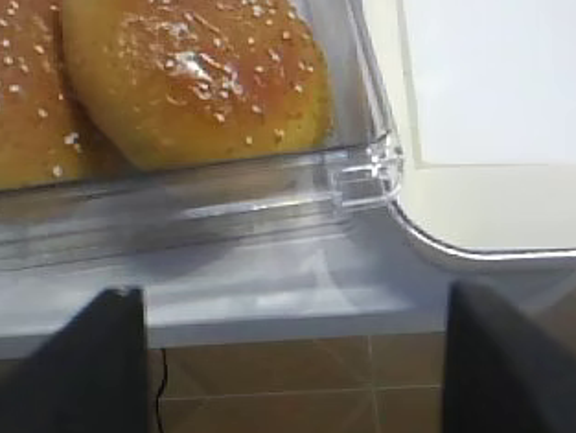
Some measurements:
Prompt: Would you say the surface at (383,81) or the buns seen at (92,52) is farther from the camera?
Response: The surface at (383,81) is farther.

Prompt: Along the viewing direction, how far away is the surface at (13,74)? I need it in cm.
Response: 25.2 cm from the camera.

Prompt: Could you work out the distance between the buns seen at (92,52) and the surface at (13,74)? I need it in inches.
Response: roughly 0.9 in

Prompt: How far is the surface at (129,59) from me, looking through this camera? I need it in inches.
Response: It's roughly 9.6 in from the lens.

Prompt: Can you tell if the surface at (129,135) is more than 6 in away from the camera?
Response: yes

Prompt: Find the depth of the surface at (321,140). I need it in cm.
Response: I'd say 26.0 cm.

